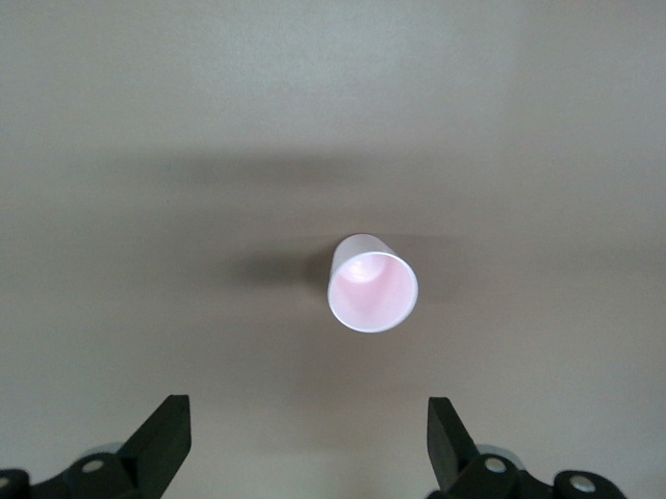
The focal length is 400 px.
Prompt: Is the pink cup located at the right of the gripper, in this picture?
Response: yes

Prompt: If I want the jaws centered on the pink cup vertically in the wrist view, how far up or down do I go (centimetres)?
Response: 0.7 cm up

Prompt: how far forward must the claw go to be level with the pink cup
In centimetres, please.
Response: 25.6 cm

